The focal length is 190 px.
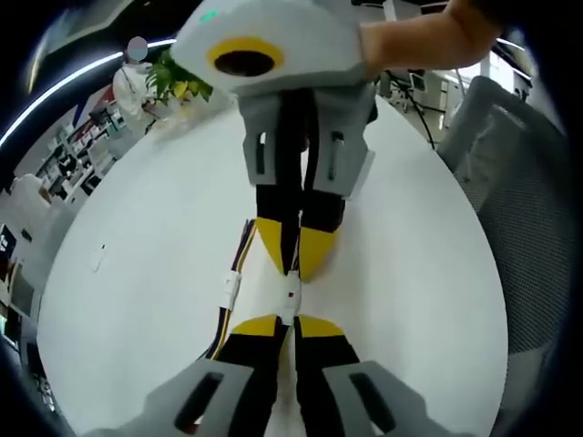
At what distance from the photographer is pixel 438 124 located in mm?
1897

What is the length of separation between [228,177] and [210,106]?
45.0 cm

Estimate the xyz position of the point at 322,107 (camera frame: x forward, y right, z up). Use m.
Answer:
(0.082, 0.016, 0.059)

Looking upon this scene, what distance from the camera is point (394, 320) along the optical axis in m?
0.12

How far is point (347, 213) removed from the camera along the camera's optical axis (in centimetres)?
18.5

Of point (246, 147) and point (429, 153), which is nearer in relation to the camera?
point (246, 147)

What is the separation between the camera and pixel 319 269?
154 mm

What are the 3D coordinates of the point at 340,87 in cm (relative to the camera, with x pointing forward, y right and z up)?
(7.3, 2.4, 6.6)

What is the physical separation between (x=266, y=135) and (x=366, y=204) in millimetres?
128

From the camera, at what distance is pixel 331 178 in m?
0.10

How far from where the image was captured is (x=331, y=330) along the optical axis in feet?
0.27

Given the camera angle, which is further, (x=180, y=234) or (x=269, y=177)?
(x=180, y=234)

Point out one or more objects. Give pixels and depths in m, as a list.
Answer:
- white desk (137, 228): 0.244 m

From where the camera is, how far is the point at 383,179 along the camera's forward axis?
20.6 centimetres

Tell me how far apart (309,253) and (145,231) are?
0.840 feet

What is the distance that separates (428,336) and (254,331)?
0.13 m

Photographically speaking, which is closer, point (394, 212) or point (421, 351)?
point (421, 351)

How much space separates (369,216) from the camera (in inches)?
7.02
